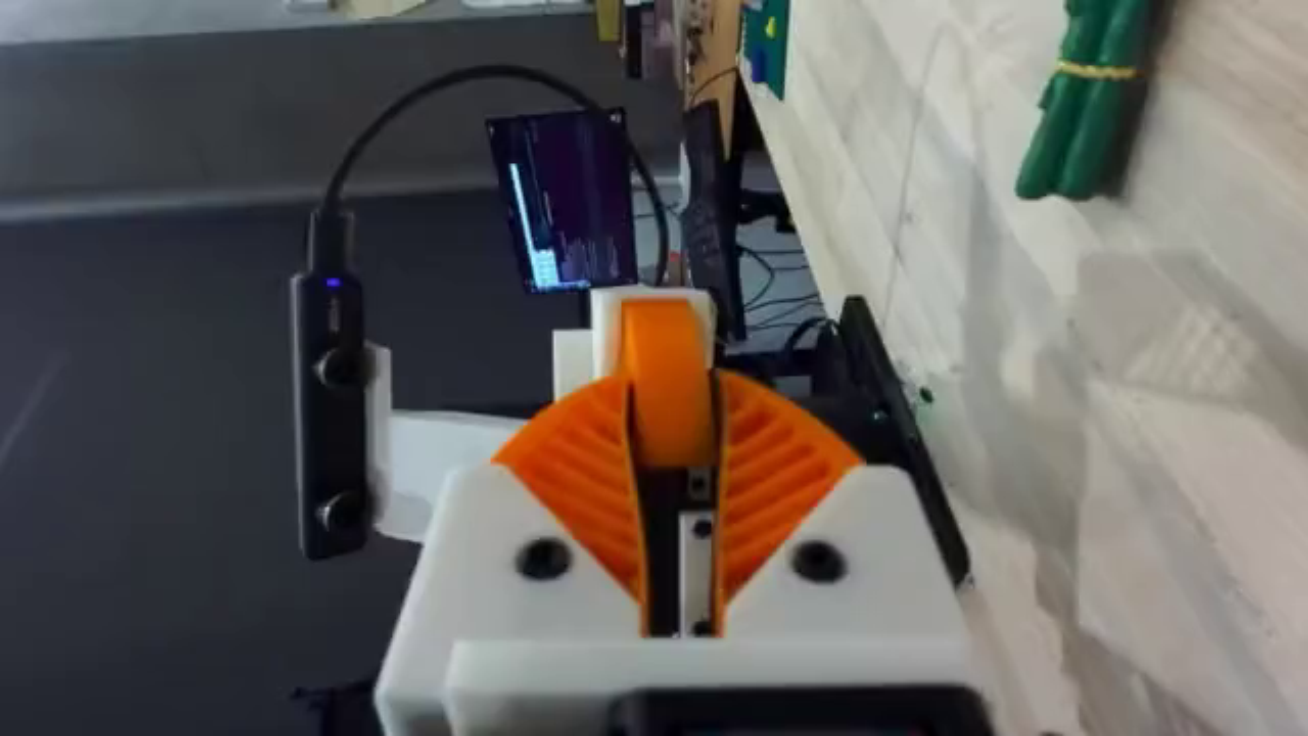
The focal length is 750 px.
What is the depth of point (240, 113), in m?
3.197
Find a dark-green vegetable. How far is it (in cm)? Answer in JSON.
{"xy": [1084, 93], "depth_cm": 23.6}
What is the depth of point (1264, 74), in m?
0.192
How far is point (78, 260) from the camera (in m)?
2.997
